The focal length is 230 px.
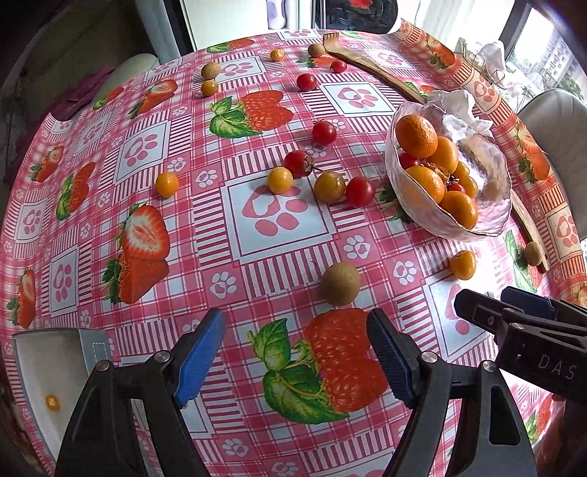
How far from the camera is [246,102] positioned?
0.681ft

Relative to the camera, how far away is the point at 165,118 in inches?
8.05

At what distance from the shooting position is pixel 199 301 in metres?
0.147

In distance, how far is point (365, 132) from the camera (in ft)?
0.636

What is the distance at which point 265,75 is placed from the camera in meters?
0.228

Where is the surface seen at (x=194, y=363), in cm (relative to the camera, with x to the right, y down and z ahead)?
(-3.9, 4.4, 7.3)

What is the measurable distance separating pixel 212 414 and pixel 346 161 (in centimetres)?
22.7

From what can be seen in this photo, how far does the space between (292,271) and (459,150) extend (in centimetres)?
20.7

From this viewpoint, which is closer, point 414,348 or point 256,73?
point 414,348

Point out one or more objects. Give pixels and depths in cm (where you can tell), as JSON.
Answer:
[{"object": "counter", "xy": [235, 294], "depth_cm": 14.9}, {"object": "brown longan", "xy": [340, 283], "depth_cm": 12.9}, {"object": "white tray", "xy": [44, 367]}]

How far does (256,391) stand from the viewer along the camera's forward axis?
129 millimetres

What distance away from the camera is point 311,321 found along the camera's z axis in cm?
14.4

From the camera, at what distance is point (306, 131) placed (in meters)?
0.192

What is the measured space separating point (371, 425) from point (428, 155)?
0.206m

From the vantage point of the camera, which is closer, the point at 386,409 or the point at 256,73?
the point at 386,409

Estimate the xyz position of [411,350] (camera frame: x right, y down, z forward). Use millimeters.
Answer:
(46, 40, 75)

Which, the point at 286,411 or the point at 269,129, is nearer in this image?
the point at 286,411

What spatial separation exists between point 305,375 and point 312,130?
192 mm
